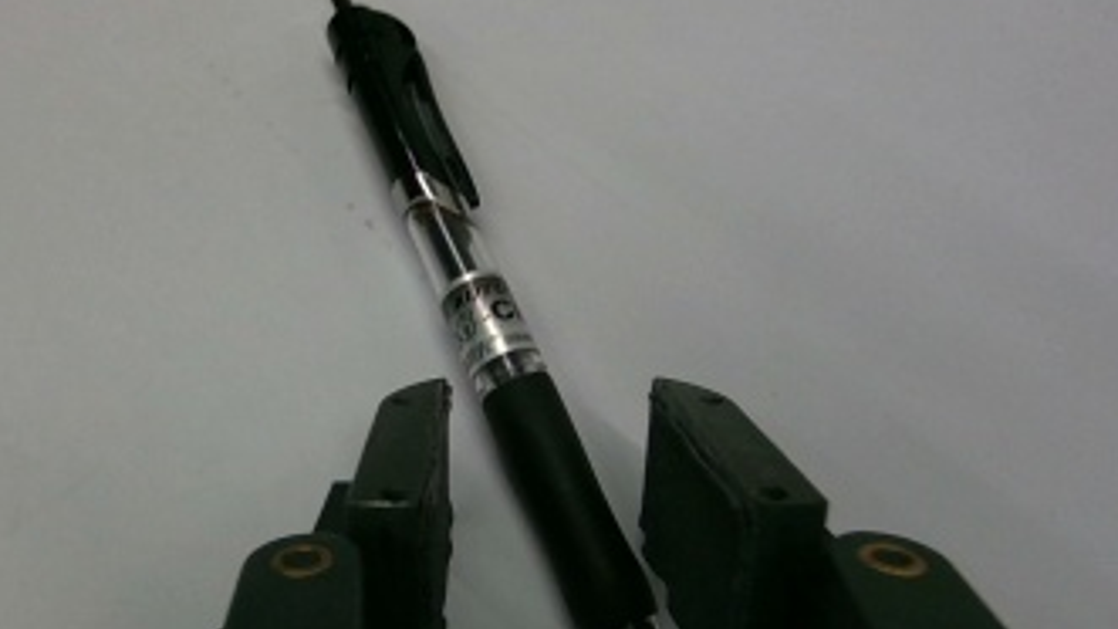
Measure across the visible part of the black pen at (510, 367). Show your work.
True size ~ 1.2 cm
Edges: (470, 385), (538, 355)
Apparent size = sqrt((538 - 470)**2 + (385 - 355)**2) = 74 px
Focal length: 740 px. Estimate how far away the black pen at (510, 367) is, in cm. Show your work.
Depth = focal length * true size / apparent size = 740 * 1.2 / 74 = 12.0 cm
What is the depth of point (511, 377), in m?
0.12
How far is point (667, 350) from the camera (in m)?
0.13
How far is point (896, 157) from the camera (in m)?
0.15
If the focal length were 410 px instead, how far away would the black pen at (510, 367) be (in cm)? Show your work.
Depth = focal length * true size / apparent size = 410 * 1.2 / 74 = 6.6 cm
